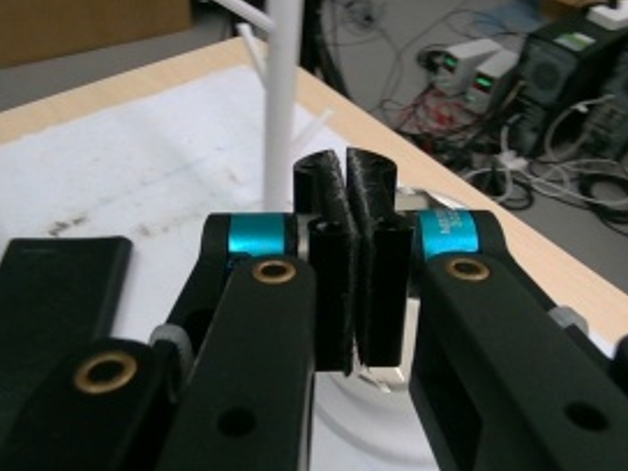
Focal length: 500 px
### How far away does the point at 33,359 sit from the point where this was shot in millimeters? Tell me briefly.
About 320 mm.

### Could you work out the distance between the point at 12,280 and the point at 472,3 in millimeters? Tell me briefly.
About 2544 mm, straight-line.

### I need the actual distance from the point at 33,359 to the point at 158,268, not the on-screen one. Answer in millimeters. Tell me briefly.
~109 mm

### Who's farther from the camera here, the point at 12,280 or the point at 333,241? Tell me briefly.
the point at 12,280

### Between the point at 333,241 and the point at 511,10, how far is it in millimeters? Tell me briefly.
Straight line: 2695 mm.

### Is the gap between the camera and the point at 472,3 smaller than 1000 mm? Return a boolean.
False

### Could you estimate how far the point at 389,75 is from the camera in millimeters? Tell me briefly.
Depth: 1909 mm.

